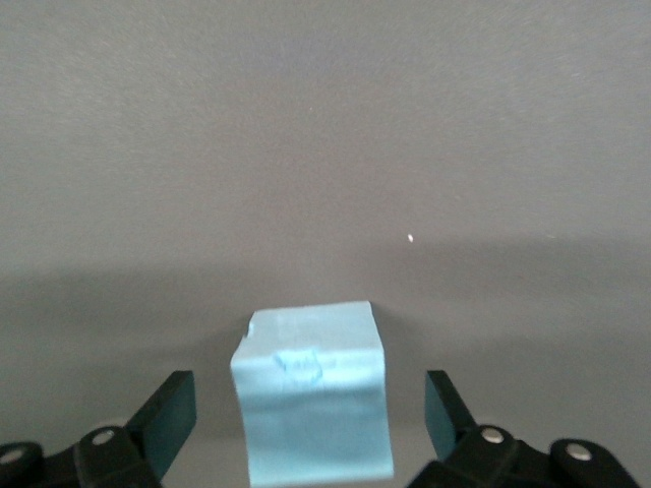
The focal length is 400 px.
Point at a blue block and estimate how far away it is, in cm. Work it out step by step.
Pixel: (308, 363)
Endpoints: (239, 402), (385, 388)
Size in the image = sqrt((385 - 239)**2 + (402 - 388)**2) = 147 px
Physical size ~ 5.7 cm
Depth = focal length * physical size / size in the image = 400 * 5.7 / 147 = 15.5 cm
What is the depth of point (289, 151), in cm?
19.7
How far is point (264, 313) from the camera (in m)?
0.207
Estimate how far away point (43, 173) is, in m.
0.196
